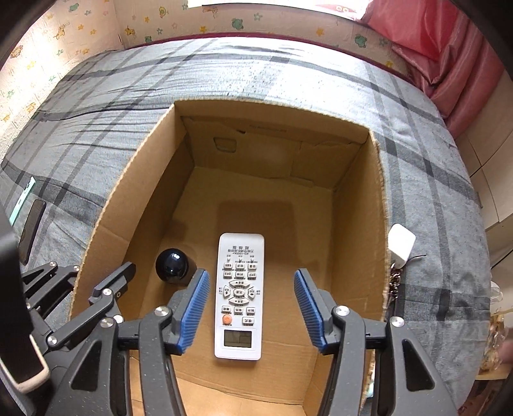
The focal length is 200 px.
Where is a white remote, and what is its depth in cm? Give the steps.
Pixel: (239, 296)
Edge pixels: (215, 295), (262, 297)
Size in pixels = √((262 − 215)² + (297 − 295)²) = 47 px
Physical size ≈ 4.7 cm
Distance = focal length × physical size ÷ size in pixels = 200 × 4.7 ÷ 47 = 20.0 cm
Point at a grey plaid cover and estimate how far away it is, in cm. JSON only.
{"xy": [96, 138], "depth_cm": 32.6}
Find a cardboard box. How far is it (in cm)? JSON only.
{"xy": [294, 176], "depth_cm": 25.5}
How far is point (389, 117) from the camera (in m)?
0.361
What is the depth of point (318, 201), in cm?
25.2
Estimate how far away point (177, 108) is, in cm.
18.4
